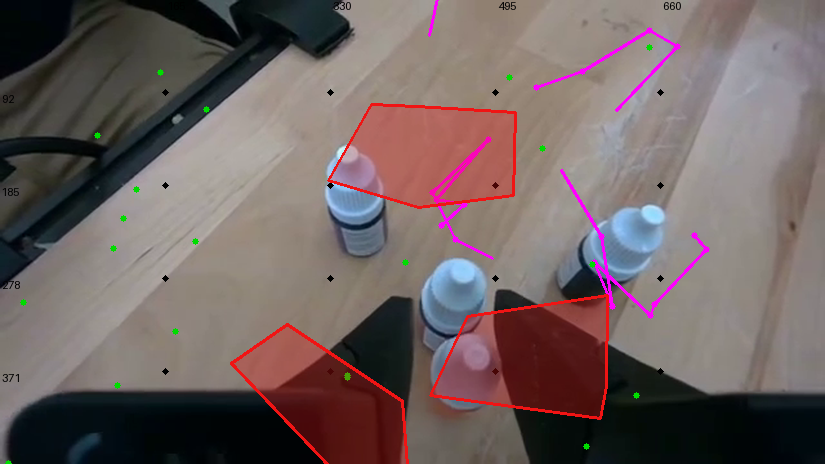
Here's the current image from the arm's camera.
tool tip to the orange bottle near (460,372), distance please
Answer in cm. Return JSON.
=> {"answer_cm": 1.8}
